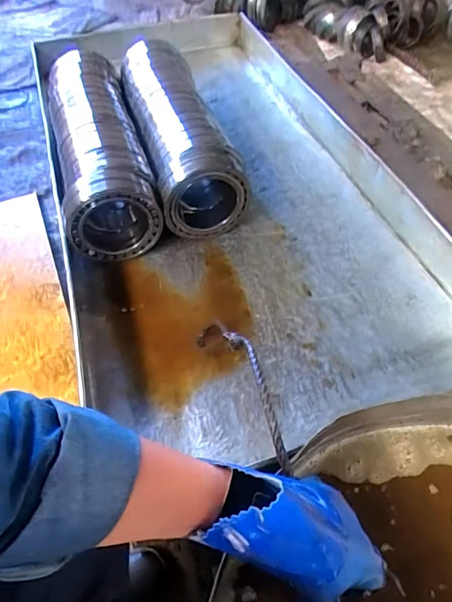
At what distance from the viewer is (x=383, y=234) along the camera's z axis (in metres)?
0.915

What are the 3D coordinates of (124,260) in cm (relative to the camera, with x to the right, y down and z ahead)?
(-21.7, -8.7, 94.7)

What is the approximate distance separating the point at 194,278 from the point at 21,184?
82.1 centimetres

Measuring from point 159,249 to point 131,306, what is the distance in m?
0.161

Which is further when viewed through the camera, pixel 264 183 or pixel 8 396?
pixel 264 183

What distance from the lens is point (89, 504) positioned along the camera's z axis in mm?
287

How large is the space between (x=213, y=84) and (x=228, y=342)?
1024 mm

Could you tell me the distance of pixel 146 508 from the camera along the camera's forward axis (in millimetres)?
312

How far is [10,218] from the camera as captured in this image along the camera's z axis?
4.082 ft

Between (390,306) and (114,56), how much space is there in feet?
4.108

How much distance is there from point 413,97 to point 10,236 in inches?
49.39

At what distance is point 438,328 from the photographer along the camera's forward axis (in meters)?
0.776

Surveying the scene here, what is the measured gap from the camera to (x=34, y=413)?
0.961 ft

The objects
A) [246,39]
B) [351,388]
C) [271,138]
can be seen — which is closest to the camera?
[351,388]

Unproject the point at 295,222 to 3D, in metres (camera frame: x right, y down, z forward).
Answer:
(0.156, -0.176, 0.979)

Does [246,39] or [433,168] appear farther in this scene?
[246,39]

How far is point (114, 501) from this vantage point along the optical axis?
0.296m

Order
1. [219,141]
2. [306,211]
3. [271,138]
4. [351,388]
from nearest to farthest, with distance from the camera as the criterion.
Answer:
[351,388], [219,141], [306,211], [271,138]

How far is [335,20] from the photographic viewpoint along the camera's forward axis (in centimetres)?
140.8

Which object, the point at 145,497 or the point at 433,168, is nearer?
the point at 145,497

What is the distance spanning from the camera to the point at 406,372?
2.422ft

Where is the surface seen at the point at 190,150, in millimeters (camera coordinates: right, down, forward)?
(-71, -302, 883)

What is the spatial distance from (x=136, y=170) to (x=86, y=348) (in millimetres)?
372
